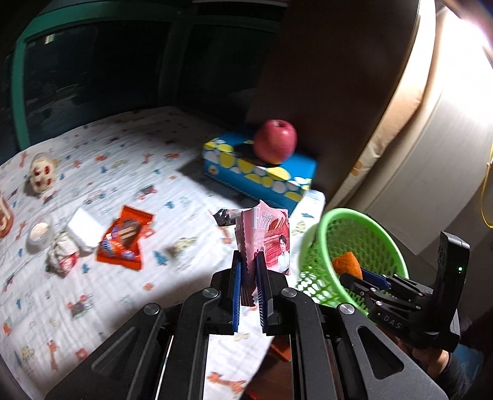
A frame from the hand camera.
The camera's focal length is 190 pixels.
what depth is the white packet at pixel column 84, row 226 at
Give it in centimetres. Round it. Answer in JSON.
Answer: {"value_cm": 21}
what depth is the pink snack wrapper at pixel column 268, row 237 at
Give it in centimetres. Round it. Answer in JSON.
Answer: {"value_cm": 14}
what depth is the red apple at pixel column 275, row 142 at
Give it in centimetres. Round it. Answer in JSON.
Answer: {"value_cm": 32}
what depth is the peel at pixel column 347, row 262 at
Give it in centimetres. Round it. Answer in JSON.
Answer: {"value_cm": 21}
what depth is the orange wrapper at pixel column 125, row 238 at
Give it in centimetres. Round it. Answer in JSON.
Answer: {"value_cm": 25}
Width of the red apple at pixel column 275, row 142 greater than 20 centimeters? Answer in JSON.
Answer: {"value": false}
